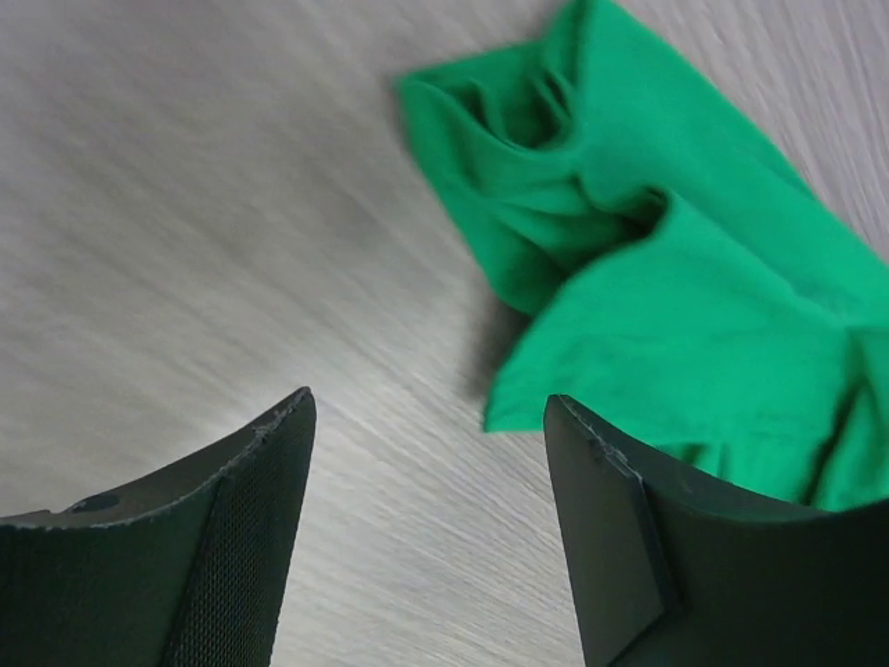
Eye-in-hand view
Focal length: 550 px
Q: Tell me the sideways distance I'd have to cover to line up with the green cloth at (709,309). Report lengths in inches.
A: Right 4.9 inches.
Q: depth from camera for the green cloth at (709,309)
Report lengths in inches.
A: Approx. 9.7 inches.
